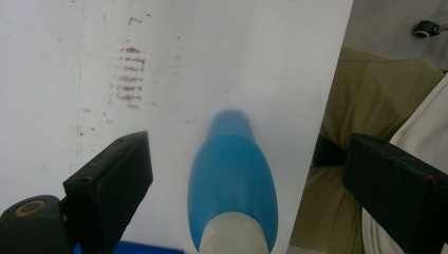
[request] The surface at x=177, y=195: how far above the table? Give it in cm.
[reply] 0.0
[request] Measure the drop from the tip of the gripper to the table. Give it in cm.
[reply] 16.4
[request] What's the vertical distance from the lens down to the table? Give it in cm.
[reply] 27.5
